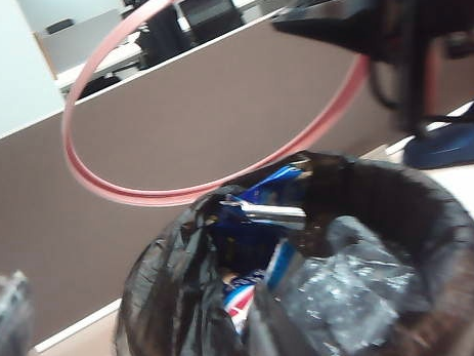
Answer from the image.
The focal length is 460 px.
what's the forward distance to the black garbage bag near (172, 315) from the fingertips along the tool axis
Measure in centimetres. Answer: 13 cm
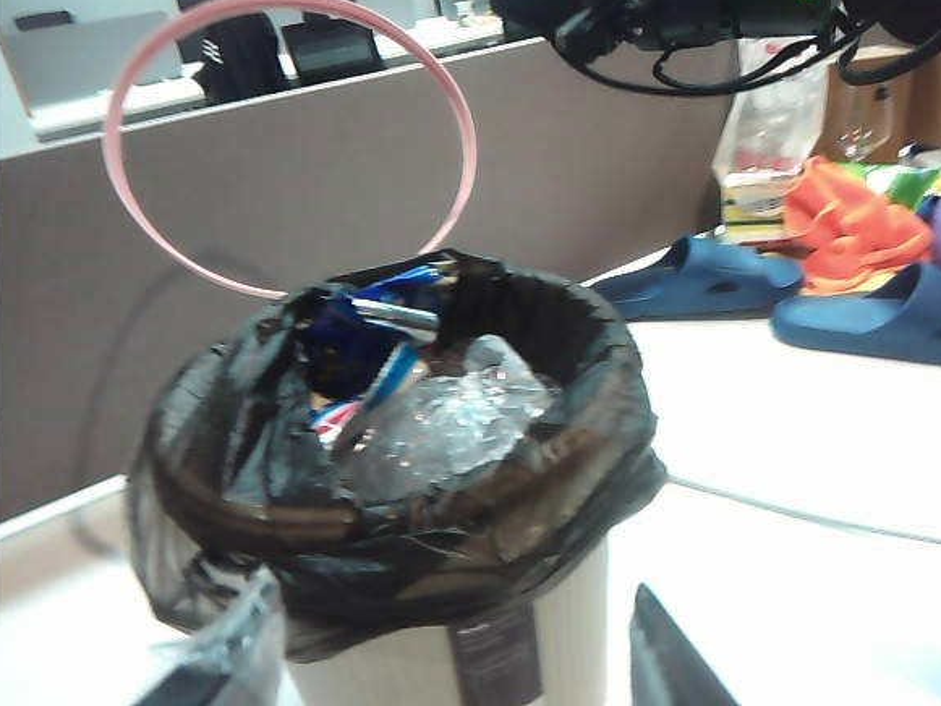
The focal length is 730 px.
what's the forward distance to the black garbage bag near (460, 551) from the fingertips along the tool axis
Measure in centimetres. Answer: 13 cm
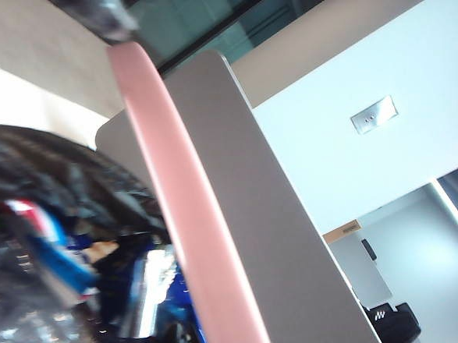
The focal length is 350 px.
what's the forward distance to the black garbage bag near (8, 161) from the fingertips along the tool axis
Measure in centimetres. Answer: 9 cm
